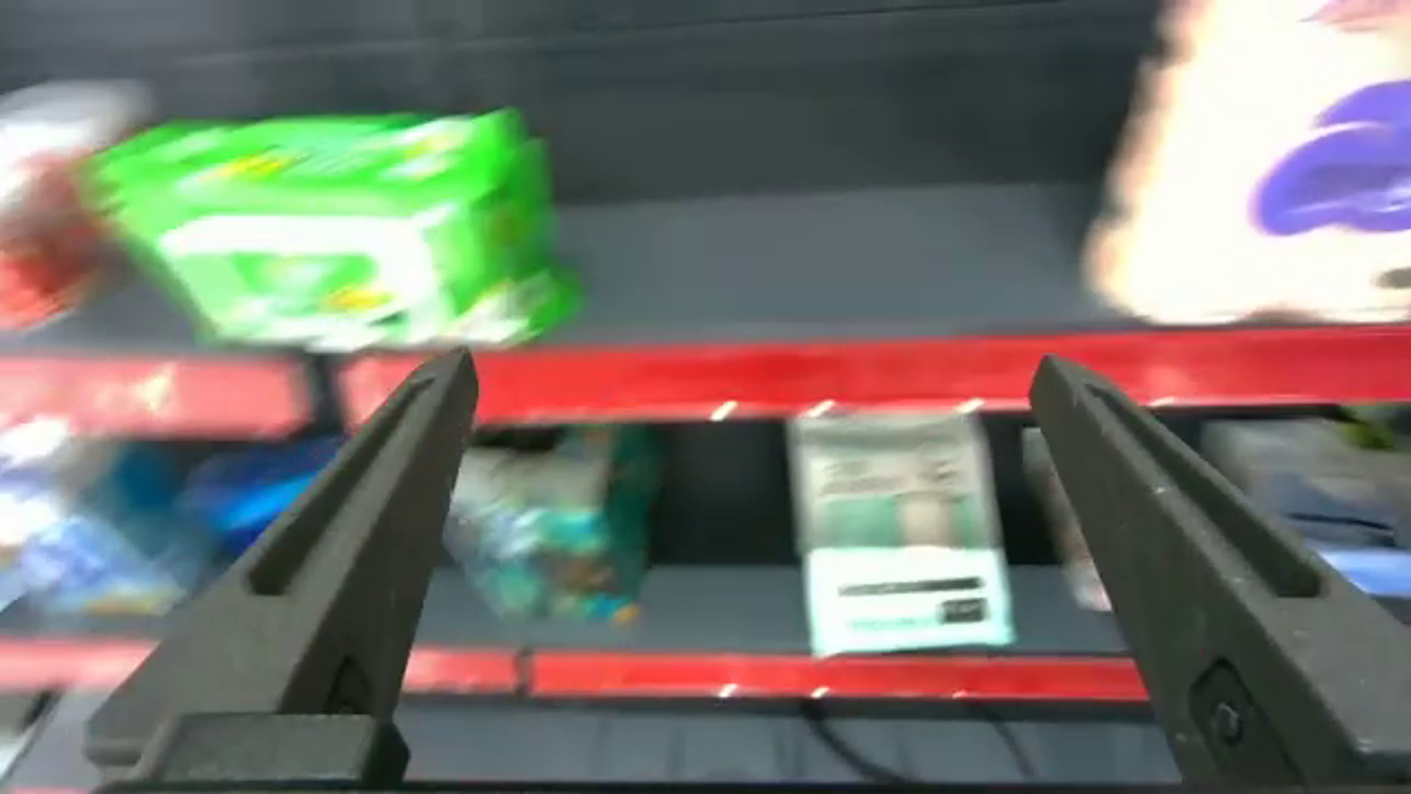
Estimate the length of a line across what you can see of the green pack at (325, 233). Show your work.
Actual size ~ 19.8 cm
Edge pixels: (133, 241), (549, 224)
Size in the image = sqrt((549 - 133)**2 + (241 - 224)**2) = 416 px
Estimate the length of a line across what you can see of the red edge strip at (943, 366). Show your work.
Actual size ~ 3.7 cm
Edge pixels: (943, 341), (945, 409)
Size in the image = sqrt((945 - 943)**2 + (409 - 341)**2) = 68 px
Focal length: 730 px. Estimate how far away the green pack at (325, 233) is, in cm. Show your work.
Depth = focal length * actual size / size in the image = 730 * 19.8 / 416 = 34.7 cm
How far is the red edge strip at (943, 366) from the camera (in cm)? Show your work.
Depth = focal length * actual size / size in the image = 730 * 3.7 / 68 = 39.7 cm
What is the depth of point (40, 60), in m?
0.600
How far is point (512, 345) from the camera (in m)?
0.392
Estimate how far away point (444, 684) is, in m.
0.707
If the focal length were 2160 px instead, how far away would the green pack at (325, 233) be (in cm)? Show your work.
Depth = focal length * actual size / size in the image = 2160 * 19.8 / 416 = 102.8 cm
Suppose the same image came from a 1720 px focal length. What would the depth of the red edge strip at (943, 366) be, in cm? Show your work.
Depth = focal length * actual size / size in the image = 1720 * 3.7 / 68 = 93.6 cm
